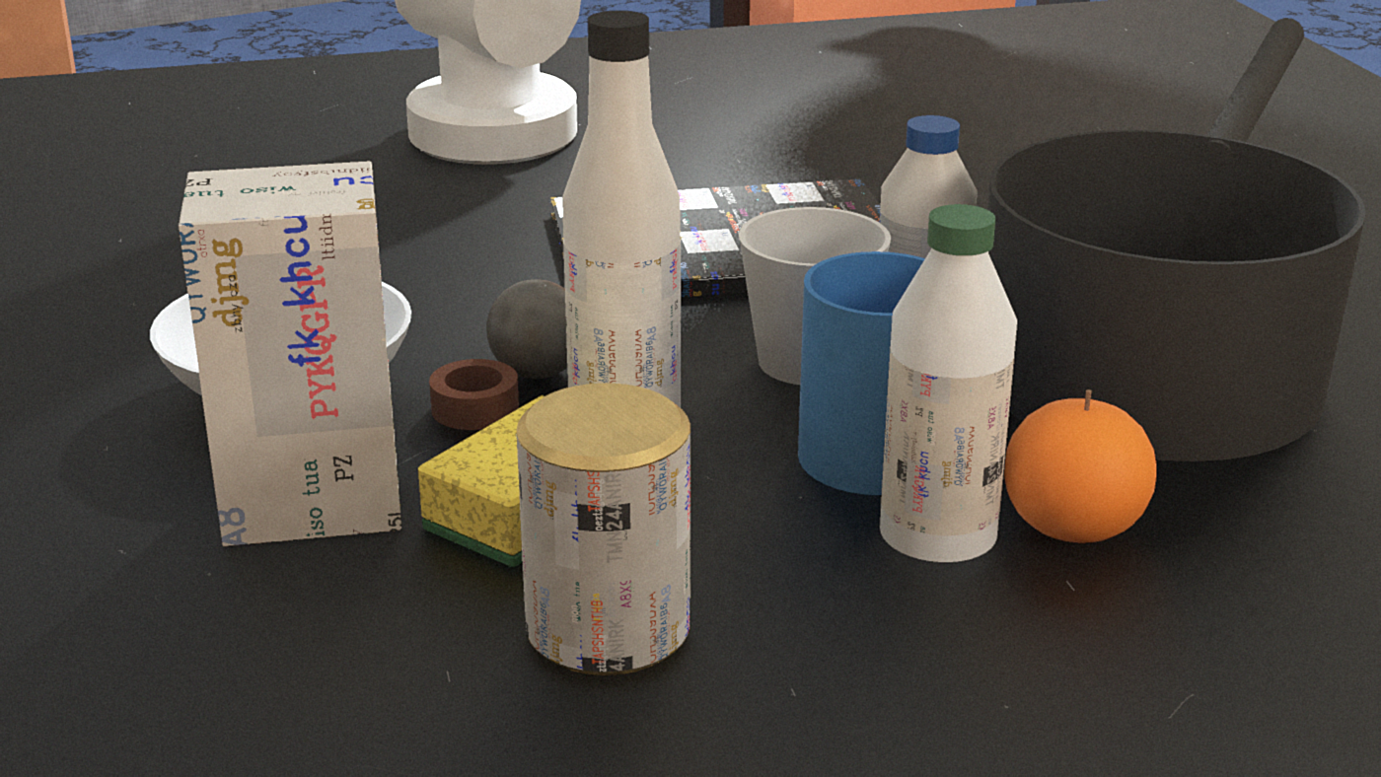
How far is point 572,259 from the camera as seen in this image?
92.3 centimetres

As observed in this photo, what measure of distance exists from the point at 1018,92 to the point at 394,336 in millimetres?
704

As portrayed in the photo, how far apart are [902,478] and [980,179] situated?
1.689 feet

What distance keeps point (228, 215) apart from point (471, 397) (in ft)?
0.680

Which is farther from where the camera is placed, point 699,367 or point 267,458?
point 699,367

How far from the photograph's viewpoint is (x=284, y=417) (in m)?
0.864

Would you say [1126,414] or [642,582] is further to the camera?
[1126,414]

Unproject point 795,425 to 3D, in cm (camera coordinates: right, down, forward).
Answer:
(5.8, 2.0, 100.1)

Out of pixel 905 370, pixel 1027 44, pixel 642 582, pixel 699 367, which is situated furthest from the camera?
pixel 1027 44

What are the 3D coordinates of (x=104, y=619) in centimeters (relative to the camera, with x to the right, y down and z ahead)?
(-26.9, 10.6, 83.5)

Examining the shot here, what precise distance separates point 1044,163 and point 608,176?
307 mm

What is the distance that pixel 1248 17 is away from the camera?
5.609 feet

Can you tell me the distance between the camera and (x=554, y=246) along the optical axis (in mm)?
1222

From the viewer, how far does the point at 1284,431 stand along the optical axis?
976 millimetres

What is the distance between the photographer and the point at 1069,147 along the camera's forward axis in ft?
3.543

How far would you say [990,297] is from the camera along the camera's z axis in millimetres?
829

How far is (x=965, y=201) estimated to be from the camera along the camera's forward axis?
104.6cm
